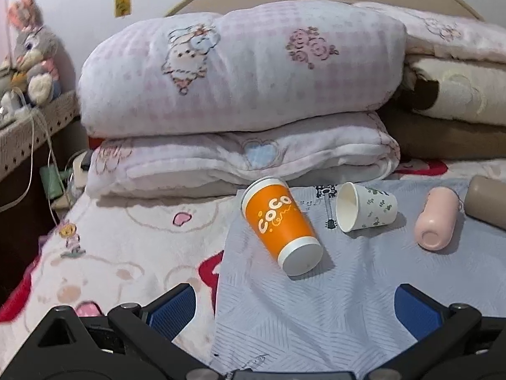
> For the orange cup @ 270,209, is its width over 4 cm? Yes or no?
yes
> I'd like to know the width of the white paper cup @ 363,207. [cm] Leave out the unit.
6.0
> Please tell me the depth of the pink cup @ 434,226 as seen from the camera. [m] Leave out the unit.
0.416
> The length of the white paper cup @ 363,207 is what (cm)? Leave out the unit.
9.7
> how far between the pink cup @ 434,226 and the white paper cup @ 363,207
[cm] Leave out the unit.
11.0
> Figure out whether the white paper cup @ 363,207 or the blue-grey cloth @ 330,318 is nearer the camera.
blue-grey cloth
